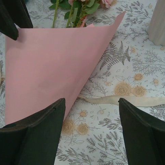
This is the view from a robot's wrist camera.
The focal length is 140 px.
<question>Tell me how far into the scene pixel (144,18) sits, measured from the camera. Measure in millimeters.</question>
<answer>395 millimeters</answer>
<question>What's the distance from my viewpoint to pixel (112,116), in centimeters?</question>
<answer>33.2 centimeters</answer>
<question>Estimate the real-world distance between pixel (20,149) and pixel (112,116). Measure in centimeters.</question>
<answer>29.3 centimeters</answer>
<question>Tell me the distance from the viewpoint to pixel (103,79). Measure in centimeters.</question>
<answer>36.7 centimeters</answer>
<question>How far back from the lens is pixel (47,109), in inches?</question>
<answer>4.3 inches</answer>
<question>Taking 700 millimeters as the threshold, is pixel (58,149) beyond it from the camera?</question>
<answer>no</answer>
